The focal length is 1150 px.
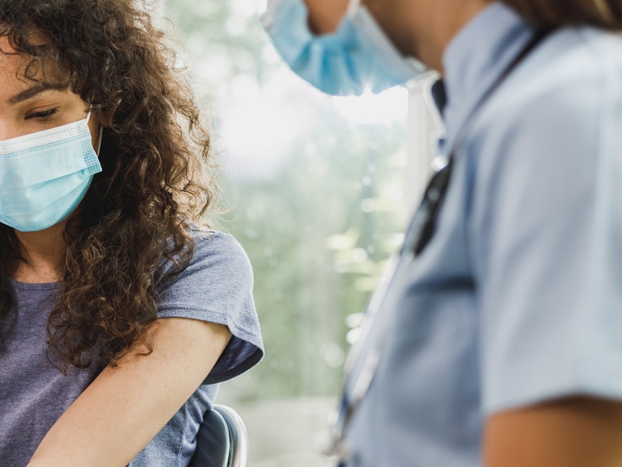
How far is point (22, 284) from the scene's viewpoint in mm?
1389

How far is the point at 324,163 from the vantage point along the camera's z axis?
2.10 metres

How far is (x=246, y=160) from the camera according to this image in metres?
2.27

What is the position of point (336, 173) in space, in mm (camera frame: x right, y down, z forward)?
(45, -106, 2068)

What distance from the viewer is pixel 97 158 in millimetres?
1375

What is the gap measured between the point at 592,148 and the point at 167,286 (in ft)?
2.56

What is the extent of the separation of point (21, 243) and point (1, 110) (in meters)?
0.20

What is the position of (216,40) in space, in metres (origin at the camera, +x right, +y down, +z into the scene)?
(-0.19, -0.39, 2.33)

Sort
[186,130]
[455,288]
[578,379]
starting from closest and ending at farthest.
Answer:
[578,379] → [455,288] → [186,130]

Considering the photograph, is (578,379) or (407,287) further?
(407,287)

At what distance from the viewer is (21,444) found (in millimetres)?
1299

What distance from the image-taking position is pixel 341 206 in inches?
80.9

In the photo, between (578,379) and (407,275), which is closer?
(578,379)

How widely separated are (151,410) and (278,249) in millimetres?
1014

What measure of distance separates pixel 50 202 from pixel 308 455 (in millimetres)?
930

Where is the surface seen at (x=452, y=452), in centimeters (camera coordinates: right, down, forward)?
(8, 13, 68)

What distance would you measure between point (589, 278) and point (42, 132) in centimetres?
88

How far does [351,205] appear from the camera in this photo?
203 centimetres

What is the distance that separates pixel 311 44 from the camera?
2.76 ft

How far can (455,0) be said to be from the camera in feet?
2.46

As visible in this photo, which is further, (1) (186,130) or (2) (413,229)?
(1) (186,130)

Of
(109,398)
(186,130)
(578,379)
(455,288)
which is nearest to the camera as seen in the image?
(578,379)

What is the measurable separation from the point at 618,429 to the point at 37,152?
0.88m
